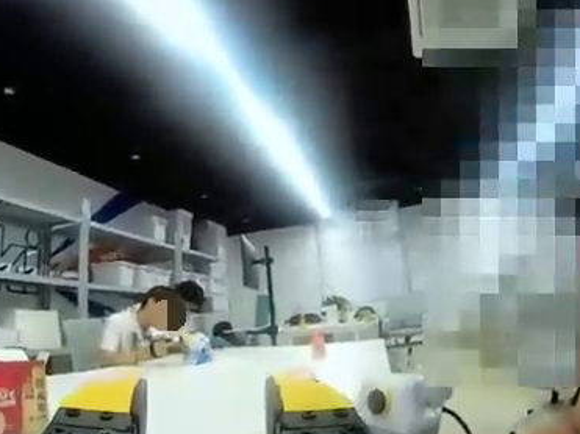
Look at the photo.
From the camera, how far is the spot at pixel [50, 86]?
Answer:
188.4 cm from the camera.
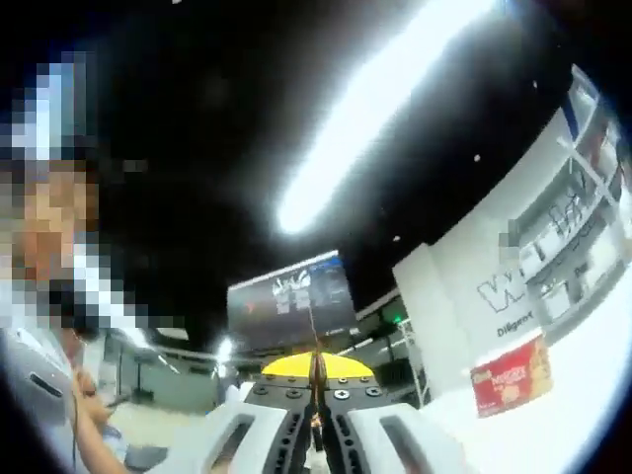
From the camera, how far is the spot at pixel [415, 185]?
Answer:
209.9 cm from the camera.
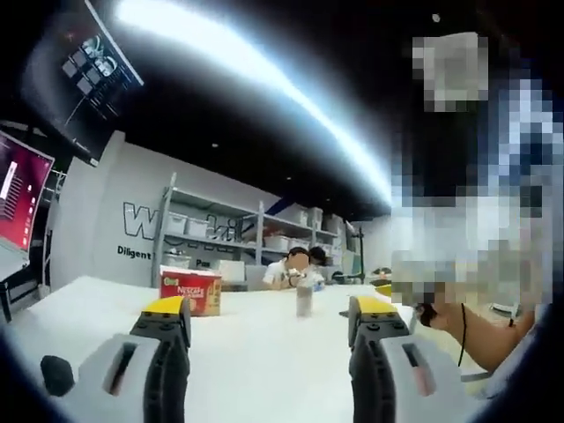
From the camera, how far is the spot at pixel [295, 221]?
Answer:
394.8 cm from the camera.
